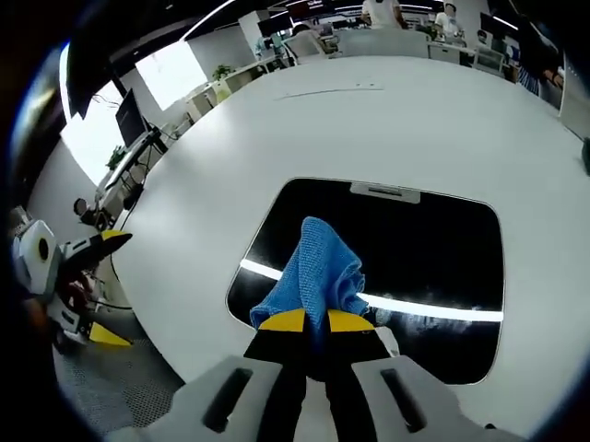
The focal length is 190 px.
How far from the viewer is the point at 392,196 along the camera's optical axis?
170mm

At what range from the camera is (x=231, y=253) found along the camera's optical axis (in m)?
0.197

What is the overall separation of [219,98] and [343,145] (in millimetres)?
4217

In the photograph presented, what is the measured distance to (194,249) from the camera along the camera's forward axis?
0.721 ft

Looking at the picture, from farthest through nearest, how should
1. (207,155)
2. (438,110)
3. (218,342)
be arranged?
(207,155) → (438,110) → (218,342)

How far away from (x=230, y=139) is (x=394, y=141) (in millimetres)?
330

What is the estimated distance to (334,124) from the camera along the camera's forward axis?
11.24 inches

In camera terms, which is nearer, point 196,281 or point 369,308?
point 369,308

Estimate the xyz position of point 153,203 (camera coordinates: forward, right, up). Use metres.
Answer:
(0.357, -0.356, 0.048)

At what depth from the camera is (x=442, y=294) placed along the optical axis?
0.109 metres

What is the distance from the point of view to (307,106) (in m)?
0.364

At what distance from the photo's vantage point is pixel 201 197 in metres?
0.280

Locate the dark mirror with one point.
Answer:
[433,258]

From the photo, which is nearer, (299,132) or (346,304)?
(346,304)

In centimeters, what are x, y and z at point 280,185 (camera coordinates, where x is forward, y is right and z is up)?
(23.4, -2.8, 4.6)

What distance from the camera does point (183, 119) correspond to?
369.1 centimetres

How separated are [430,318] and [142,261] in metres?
0.403

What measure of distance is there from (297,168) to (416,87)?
38.4 cm
